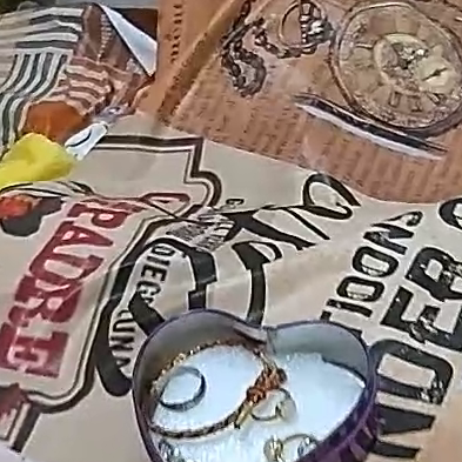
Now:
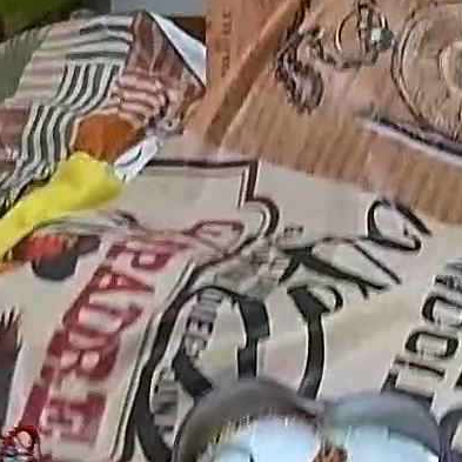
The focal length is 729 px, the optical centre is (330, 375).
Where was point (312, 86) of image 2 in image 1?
[255, 72]
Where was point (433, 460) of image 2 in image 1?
[361, 384]
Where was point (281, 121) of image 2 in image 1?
[225, 105]
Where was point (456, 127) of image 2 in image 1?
[387, 112]
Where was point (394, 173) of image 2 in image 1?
[328, 152]
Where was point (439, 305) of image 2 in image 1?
[366, 255]
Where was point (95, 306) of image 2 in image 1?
[59, 256]
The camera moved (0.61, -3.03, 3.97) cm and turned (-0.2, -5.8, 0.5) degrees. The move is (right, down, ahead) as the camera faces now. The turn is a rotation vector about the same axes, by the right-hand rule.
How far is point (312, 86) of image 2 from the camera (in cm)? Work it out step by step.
In image 1: (255, 72)
Lens distortion: too large to triangulate
Estimated depth ≈ 49.7 cm
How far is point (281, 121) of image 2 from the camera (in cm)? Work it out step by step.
In image 1: (225, 105)
Lens distortion: too large to triangulate
Estimated depth ≈ 50.1 cm
